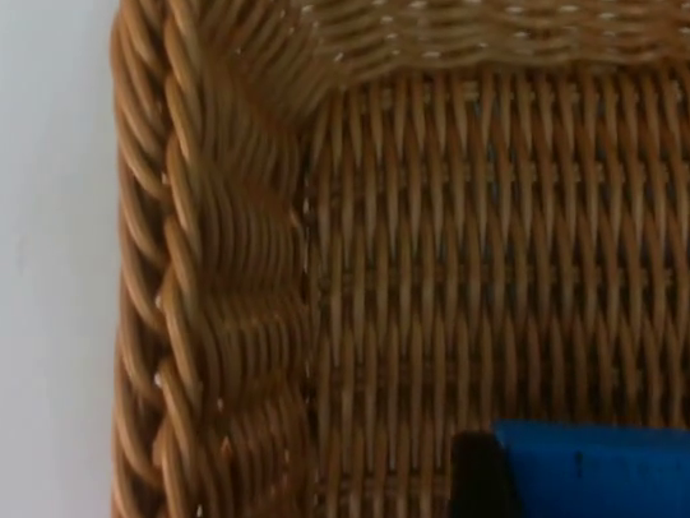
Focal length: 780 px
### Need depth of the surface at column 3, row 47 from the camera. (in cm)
20.7 centimetres

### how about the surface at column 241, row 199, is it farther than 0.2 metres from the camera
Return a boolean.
false

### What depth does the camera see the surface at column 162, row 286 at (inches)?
5.1 inches

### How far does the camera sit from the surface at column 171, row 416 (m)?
0.128 metres

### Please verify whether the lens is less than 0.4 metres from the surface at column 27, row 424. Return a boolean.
true

